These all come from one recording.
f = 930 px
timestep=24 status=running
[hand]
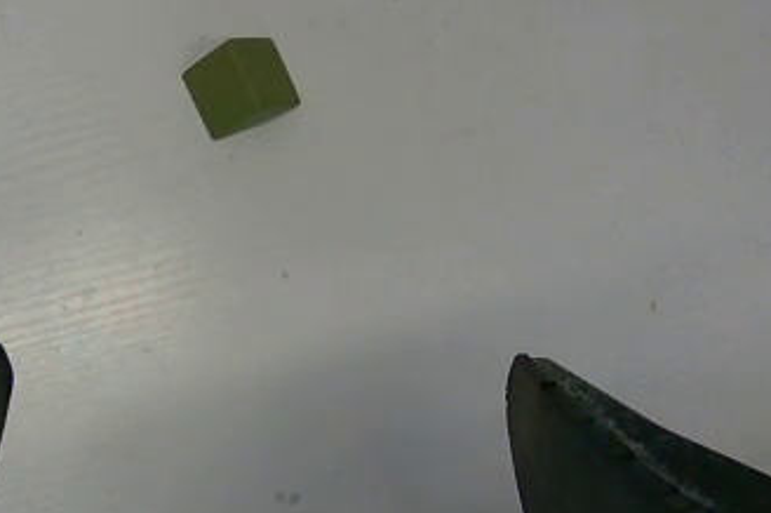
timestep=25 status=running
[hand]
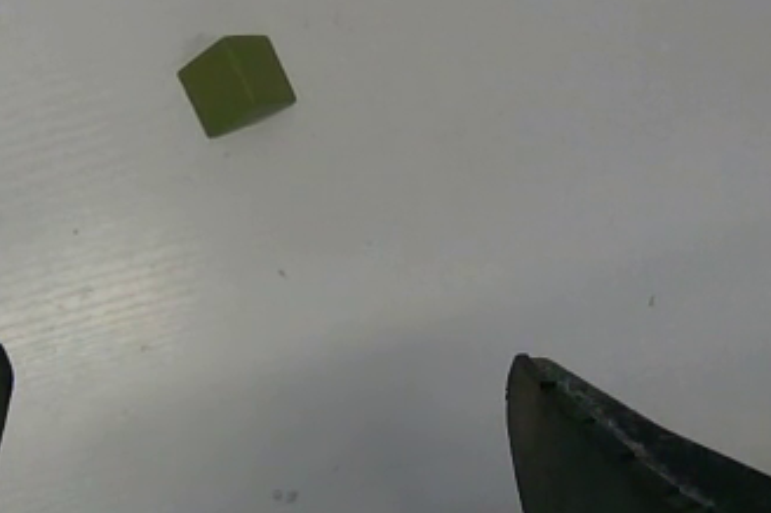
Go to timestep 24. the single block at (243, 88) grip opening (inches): 1.5
